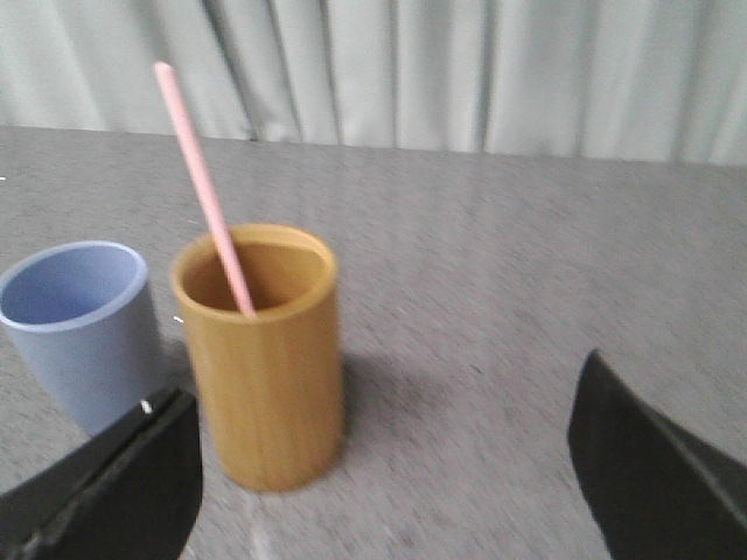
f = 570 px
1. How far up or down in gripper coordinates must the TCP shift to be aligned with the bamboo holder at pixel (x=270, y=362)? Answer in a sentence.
For the arm to point straight at the bamboo holder at pixel (x=270, y=362), its up/down shift in the tool frame is 68 millimeters down.
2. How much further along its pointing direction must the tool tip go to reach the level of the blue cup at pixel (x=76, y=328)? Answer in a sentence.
In the gripper's forward direction, the gap from the tips to the blue cup at pixel (x=76, y=328) measures 166 millimeters.
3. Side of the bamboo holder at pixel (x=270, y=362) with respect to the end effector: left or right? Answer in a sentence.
With the gripper as reference, the bamboo holder at pixel (x=270, y=362) sits to the left.
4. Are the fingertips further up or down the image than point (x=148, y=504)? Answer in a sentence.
The fingertips are further up in the image.
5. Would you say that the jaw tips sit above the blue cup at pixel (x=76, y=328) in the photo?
No.
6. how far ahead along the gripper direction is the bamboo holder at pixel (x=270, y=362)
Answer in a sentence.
For the fingertips to be even with the bamboo holder at pixel (x=270, y=362), the arm must advance 143 millimeters.
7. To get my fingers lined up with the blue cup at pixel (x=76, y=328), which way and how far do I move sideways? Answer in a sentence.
The lateral move that lines the hand up with the blue cup at pixel (x=76, y=328) is 153 millimeters to the left.
